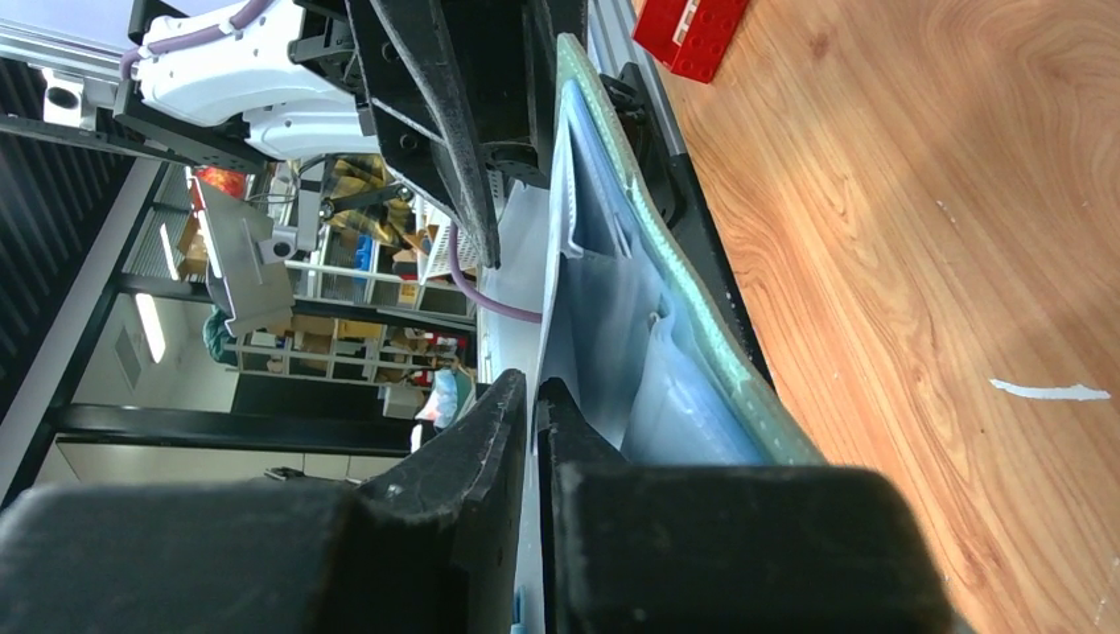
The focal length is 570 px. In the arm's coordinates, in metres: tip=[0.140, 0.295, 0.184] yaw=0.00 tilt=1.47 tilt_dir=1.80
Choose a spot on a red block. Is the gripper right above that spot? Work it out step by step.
Red block: at (694, 58)
Where the gripper would land: (964, 438)
Gap right in the image ≈ -0.083 m
Gap up in the image ≈ 0.278 m
Image right, in the arm's axes = (cos(yaw), sin(yaw)) = (cos(0.00), sin(0.00)) = (1.000, 0.000)
Image up, in the arm's axes = (-sin(yaw), cos(yaw)) = (0.000, 1.000)
Move = gap right * image right + gap up * image up = -0.083 * (1.000, 0.000) + 0.278 * (0.000, 1.000) = (-0.083, 0.278) m
Target = tip + move = (0.140, 0.295) + (-0.083, 0.278) = (0.057, 0.573) m
Length of the move = sqrt((-0.083)^2 + 0.278^2) = 0.290 m
Lined up (within 0.02 m)? 0.290 >= 0.02, so no
